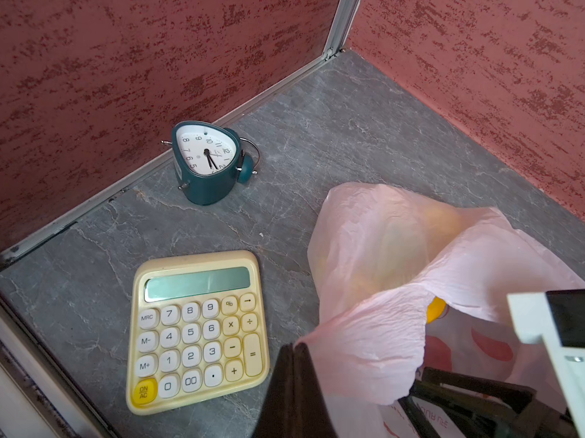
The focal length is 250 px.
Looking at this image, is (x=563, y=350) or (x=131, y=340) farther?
(x=131, y=340)

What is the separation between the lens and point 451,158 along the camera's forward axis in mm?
491

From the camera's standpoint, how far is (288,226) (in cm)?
33.9

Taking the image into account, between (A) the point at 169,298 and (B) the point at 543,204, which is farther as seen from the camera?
(B) the point at 543,204

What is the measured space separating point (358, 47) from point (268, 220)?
51.2cm

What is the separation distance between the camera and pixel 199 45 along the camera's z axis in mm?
326

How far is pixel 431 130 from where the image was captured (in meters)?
0.517

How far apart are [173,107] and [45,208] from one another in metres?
0.196

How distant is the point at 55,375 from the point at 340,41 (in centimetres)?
73.2

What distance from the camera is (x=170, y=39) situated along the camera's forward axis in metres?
0.289

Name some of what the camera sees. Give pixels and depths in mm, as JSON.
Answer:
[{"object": "teal alarm clock", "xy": [206, 159], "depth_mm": 300}, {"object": "cream calculator", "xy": [197, 329], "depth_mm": 237}]

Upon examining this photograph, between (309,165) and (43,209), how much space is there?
0.348m

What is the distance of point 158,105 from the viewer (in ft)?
1.092

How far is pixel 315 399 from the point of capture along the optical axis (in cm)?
6.8

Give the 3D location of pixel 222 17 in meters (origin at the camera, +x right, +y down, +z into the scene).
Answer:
(-0.093, -0.252, 0.328)

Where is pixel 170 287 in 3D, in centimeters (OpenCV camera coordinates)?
(-12.3, 6.5, 24.9)

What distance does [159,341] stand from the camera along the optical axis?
0.750 ft
